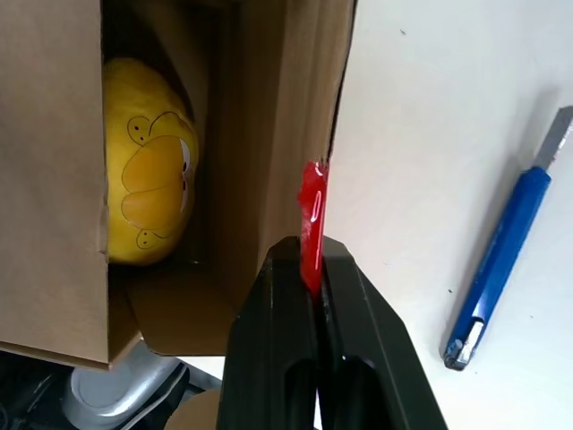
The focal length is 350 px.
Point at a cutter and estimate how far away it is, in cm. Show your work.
Position in the image: (504, 260)
Endpoints: (451, 368), (566, 105)
Span in the image = sqrt((566 - 451)**2 + (368 - 105)**2) = 287 px
True span ~ 15.6 cm
Distance = focal length * true span / span in the image = 350 * 15.6 / 287 = 19.0 cm
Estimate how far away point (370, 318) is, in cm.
6.2
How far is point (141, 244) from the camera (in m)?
0.146
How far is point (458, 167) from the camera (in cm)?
19.0
